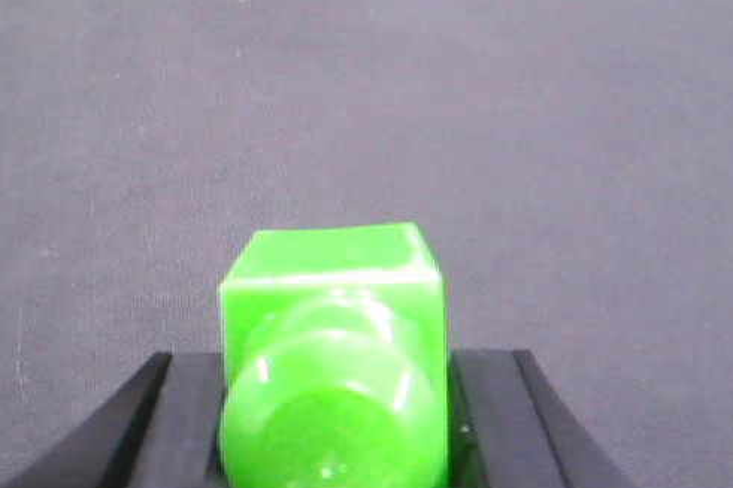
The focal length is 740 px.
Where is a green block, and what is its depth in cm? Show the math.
Position in the image: (333, 299)
Edge pixels: (224, 402), (448, 402)
Apparent span = 448 - 224 = 224 px
Physical span ≈ 2.9 cm
Distance = focal length × physical span / apparent span = 740 × 2.9 / 224 = 9.6 cm
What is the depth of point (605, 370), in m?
0.46
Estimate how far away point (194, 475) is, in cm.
9.0
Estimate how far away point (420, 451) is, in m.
0.10
